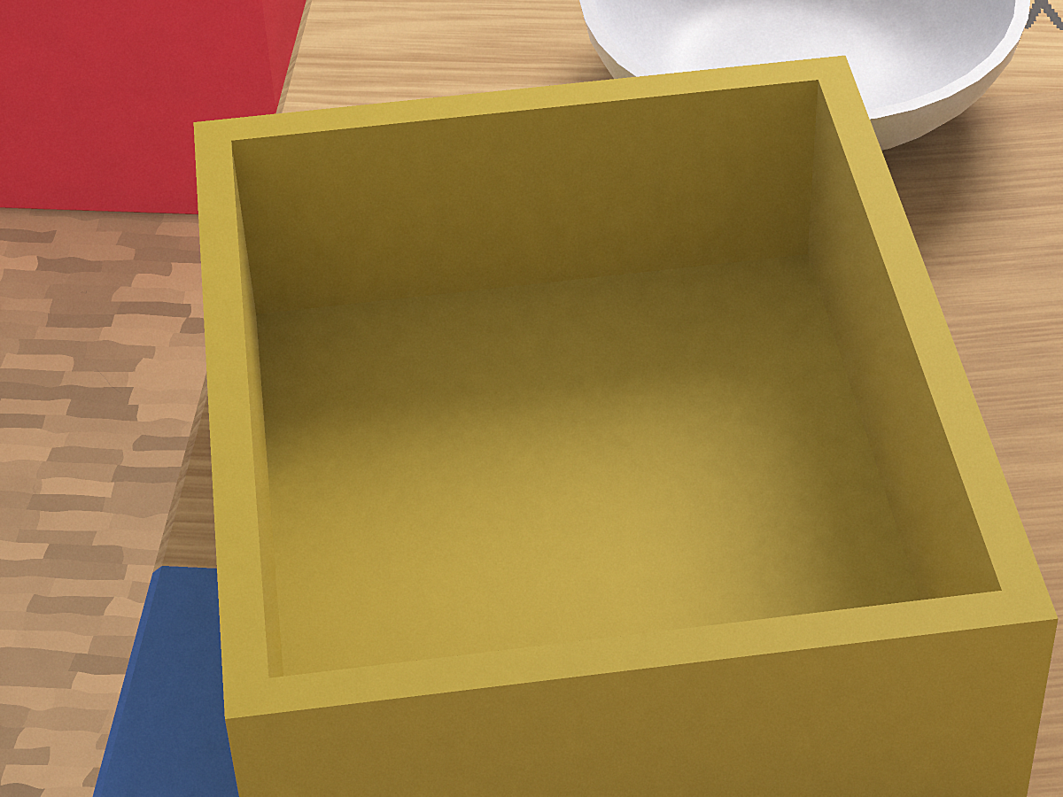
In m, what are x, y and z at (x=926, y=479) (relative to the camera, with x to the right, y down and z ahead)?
(0.066, 0.014, 0.418)

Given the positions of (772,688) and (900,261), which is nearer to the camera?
(772,688)

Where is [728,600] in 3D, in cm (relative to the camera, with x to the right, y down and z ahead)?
(3.4, 3.5, 43.4)

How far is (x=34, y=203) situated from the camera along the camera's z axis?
6.023ft

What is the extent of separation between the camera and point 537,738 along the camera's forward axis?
37.5cm

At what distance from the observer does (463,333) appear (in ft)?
1.596

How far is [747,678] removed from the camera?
37.2 centimetres

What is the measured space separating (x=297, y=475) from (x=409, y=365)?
35 mm

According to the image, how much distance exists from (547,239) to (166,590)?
0.104 meters

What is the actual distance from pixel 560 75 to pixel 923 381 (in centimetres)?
16.7

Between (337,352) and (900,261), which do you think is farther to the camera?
(337,352)

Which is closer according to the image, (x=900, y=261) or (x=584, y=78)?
(x=900, y=261)

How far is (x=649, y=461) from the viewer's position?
459 millimetres

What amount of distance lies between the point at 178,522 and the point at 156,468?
120.1 cm

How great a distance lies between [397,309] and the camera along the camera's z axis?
19.37 inches

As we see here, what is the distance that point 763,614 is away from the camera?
43.2 centimetres

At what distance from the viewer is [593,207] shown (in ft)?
1.590
